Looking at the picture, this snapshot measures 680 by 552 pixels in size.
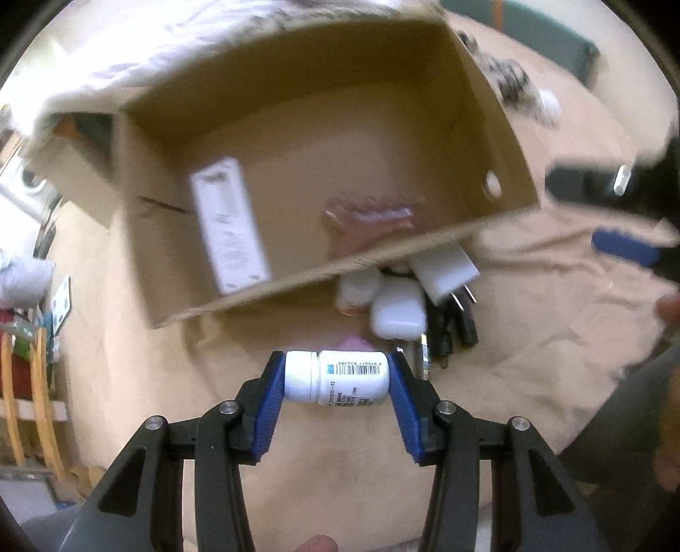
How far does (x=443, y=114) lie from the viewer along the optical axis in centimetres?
20.6

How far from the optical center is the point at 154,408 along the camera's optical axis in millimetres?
190

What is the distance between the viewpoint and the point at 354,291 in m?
0.199

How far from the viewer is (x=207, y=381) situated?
0.205 m

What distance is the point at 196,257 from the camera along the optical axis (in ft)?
0.739

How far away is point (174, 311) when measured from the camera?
177 millimetres

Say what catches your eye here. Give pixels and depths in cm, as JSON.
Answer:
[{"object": "cardboard box", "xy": [505, 140], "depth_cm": 14.5}, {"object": "white remote", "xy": [229, 229], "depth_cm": 22.7}, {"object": "small white jar", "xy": [357, 289], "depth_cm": 19.8}, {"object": "white pill bottle", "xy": [340, 377], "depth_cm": 10.7}, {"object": "white charger", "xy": [442, 267], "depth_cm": 20.0}, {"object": "white case", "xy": [397, 314], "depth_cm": 19.8}]

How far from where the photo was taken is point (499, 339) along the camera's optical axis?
0.198 m

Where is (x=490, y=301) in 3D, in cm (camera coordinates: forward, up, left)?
(20.4, -1.0, -13.7)

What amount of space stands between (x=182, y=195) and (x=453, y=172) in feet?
0.935

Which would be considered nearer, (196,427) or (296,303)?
(196,427)

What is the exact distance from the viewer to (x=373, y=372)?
10.8 centimetres

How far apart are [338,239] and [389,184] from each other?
0.077 meters

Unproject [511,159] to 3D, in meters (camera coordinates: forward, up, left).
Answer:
(0.150, 0.102, -0.135)

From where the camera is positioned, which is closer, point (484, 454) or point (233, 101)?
point (484, 454)

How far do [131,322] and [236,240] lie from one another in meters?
0.164

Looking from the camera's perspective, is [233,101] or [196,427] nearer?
[196,427]

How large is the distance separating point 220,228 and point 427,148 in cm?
22.7
